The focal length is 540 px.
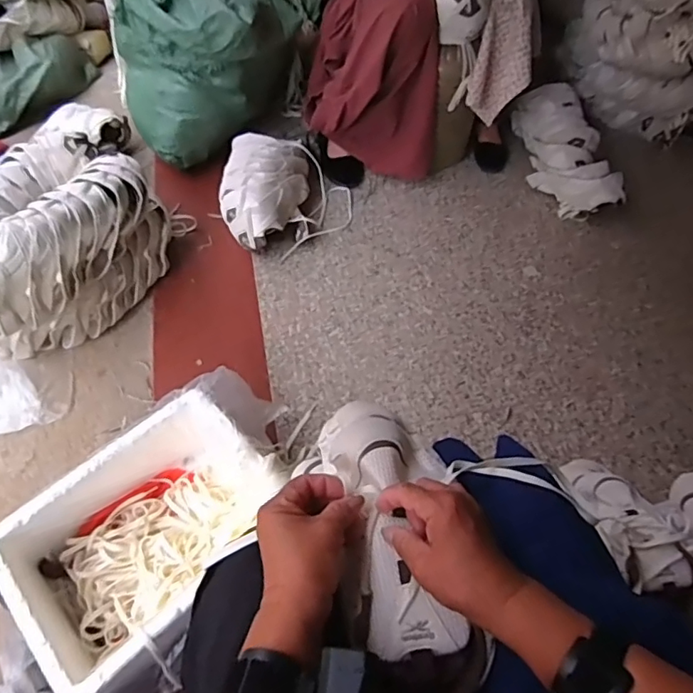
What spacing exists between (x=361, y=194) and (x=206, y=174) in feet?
1.264

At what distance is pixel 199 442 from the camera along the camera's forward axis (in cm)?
84.1

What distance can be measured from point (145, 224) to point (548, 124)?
1.010 meters

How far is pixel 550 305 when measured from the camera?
115.6 cm

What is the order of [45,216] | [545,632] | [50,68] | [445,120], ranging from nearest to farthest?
1. [545,632]
2. [45,216]
3. [445,120]
4. [50,68]

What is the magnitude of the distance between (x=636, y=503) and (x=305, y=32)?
1.514 m

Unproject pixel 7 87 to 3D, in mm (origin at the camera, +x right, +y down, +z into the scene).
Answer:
(-983, -753, 1508)

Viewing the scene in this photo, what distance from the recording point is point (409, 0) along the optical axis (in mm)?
1072

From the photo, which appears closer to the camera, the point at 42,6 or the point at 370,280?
the point at 370,280

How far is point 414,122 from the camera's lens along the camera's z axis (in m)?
1.261

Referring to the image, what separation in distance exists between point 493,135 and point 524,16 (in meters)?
0.347

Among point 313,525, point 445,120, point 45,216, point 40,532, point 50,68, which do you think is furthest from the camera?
point 50,68

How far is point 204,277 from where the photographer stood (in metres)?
1.127

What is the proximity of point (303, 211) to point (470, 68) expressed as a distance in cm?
49.8

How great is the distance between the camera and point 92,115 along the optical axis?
130.3 centimetres

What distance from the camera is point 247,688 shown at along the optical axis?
340 mm

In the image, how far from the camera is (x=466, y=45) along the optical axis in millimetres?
1145

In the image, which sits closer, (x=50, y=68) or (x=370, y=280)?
(x=370, y=280)

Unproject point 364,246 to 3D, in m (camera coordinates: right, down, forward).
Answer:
(0.041, -0.235, 1.230)

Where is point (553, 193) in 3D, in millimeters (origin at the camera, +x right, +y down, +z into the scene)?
(520, -386, 1321)

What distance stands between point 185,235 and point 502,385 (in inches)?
29.95

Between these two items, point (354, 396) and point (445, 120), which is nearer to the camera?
point (354, 396)

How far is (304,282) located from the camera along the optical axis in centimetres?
116.0
